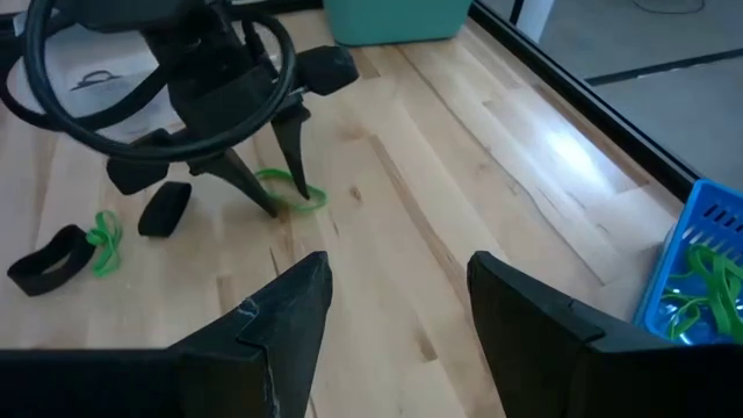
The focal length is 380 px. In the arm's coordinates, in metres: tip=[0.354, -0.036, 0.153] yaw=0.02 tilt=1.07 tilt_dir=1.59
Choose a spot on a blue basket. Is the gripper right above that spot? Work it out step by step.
Blue basket: at (711, 222)
Going straight down, the gripper lands at: (389, 407)
Gap right in the picture ≈ 0.250 m
Gap up in the picture ≈ 0.121 m
Picture right, in the arm's axes = (cos(yaw), sin(yaw)) = (cos(0.02), sin(0.02)) = (1.000, 0.020)
Picture up, in the arm's axes = (-sin(yaw), cos(yaw)) = (-0.020, 1.000)
Move = gap right × picture right + gap up × picture up = 0.250 × (1.000, 0.020) + 0.121 × (-0.020, 1.000) = (0.248, 0.126) m
New position = tip + move = (0.354, -0.036) + (0.248, 0.126) = (0.602, 0.090) m
Length of the move = √(0.248² + 0.126²) = 0.278 m
Lined up (within 0.02 m)? 0.278 ≥ 0.02, so no
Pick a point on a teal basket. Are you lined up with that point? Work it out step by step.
Teal basket: at (369, 22)
Going straight down, the gripper lands at: (389, 407)
Gap right in the picture ≈ -0.012 m
Gap up in the picture ≈ 0.417 m
Picture right, in the arm's axes = (cos(yaw), sin(yaw)) = (cos(0.02), sin(0.02)) = (1.000, 0.020)
Picture up, in the arm's axes = (-sin(yaw), cos(yaw)) = (-0.020, 1.000)
Move = gap right × picture right + gap up × picture up = -0.012 × (1.000, 0.020) + 0.417 × (-0.020, 1.000) = (-0.020, 0.417) m
New position = tip + move = (0.354, -0.036) + (-0.020, 0.417) = (0.334, 0.381) m
Length of the move = √((-0.020)² + 0.417²) = 0.417 m
Lined up (within 0.02 m)? 0.417 ≥ 0.02, so no
